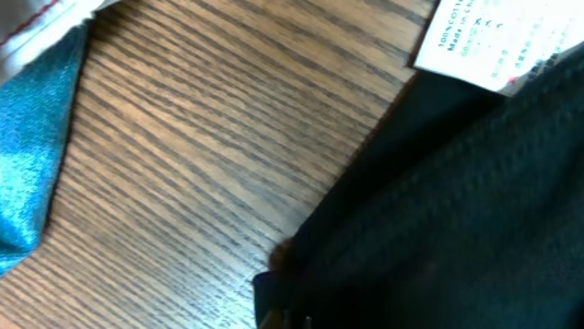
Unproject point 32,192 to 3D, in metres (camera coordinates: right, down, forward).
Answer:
(-0.078, 0.009, 0.124)

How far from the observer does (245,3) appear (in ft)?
0.380

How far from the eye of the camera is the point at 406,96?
0.109m

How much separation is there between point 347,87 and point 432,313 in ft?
0.215

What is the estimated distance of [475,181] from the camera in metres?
0.102

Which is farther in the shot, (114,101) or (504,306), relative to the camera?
(114,101)

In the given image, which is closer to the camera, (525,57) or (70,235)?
(525,57)

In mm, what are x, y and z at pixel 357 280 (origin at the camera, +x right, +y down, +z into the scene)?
(18, 32, 111)

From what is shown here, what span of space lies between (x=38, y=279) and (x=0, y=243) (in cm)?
2.1

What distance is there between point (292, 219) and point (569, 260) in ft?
0.242

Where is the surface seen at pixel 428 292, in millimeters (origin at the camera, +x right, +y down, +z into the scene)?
(37, 35, 108)

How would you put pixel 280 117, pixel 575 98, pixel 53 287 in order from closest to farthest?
pixel 575 98, pixel 280 117, pixel 53 287

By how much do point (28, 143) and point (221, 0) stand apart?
0.069 meters

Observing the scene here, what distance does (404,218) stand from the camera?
0.106m

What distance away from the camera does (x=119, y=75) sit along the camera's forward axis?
12.6 cm

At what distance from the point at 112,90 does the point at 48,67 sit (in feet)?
0.058

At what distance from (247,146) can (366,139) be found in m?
0.034

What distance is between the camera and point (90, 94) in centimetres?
12.8

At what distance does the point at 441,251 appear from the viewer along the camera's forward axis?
0.106 metres

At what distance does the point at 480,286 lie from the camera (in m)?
0.106

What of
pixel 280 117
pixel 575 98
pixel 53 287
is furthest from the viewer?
pixel 53 287

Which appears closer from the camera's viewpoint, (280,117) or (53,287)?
(280,117)

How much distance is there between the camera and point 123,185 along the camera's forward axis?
0.130 metres
